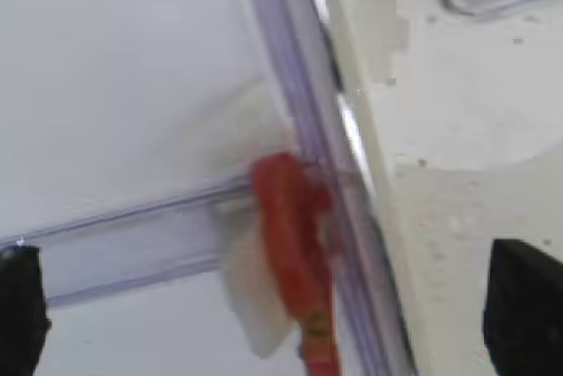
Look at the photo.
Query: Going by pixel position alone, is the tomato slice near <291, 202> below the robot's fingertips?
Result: No.
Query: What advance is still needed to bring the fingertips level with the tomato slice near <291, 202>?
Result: About 2.1 inches along the axis.
